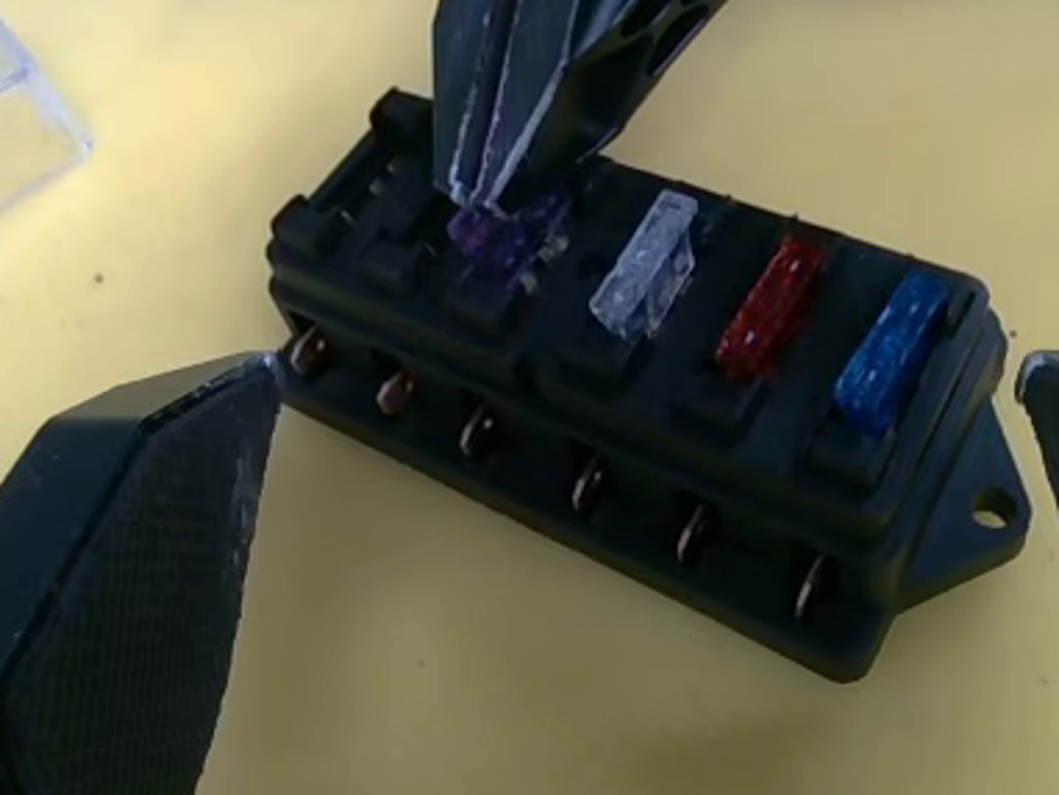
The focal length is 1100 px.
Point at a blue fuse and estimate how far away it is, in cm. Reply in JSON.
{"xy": [871, 393], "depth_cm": 11.7}
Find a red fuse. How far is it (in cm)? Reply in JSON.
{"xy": [774, 309], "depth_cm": 12.6}
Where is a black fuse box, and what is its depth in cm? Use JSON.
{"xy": [790, 523], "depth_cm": 12.1}
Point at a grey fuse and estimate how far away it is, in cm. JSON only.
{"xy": [632, 304], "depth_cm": 12.8}
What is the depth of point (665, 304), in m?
0.132
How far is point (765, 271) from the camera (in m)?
0.130
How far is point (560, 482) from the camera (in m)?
0.144
